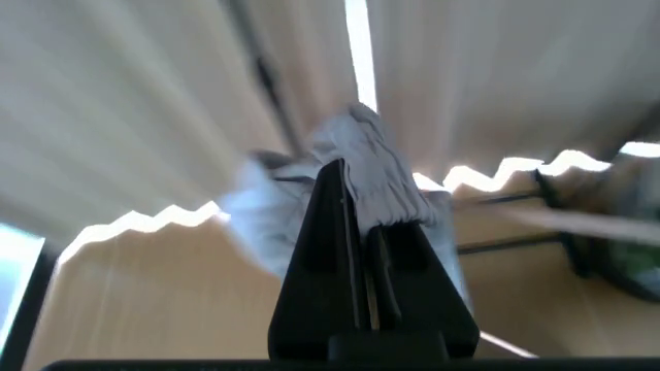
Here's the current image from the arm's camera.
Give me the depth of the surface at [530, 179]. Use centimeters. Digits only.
119.4
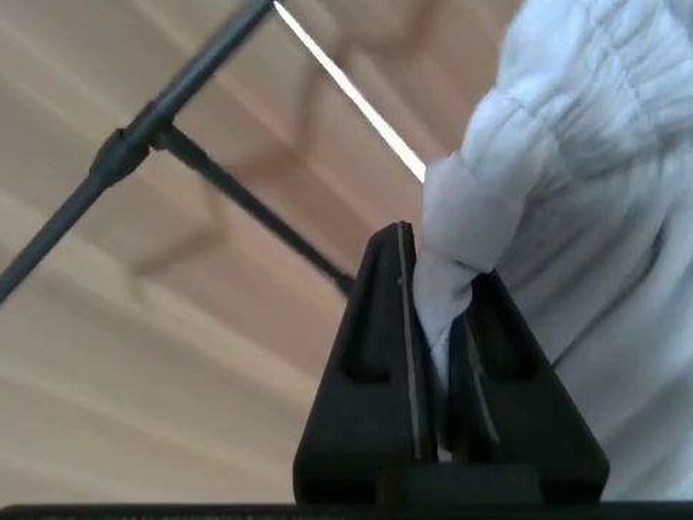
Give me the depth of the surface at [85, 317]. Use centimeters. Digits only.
76.2
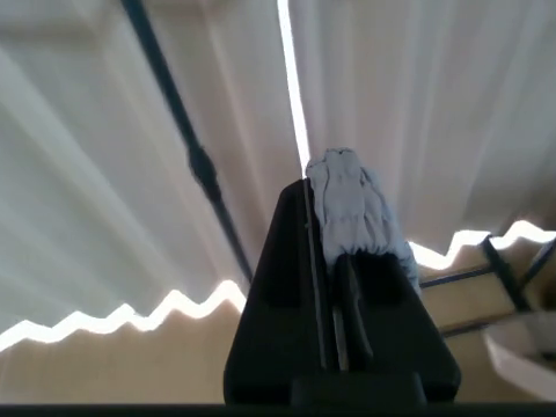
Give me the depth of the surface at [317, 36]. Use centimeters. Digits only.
59.7
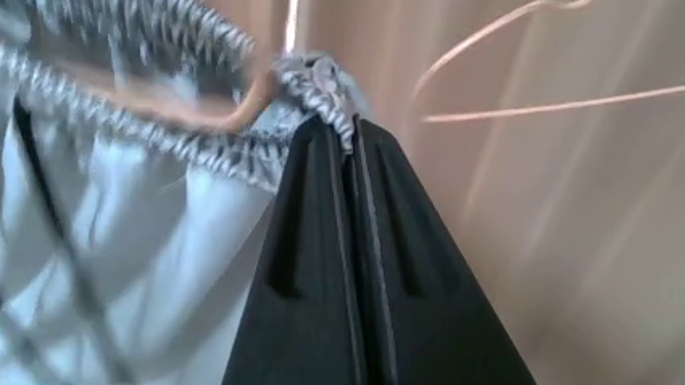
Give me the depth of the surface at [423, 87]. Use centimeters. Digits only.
69.1
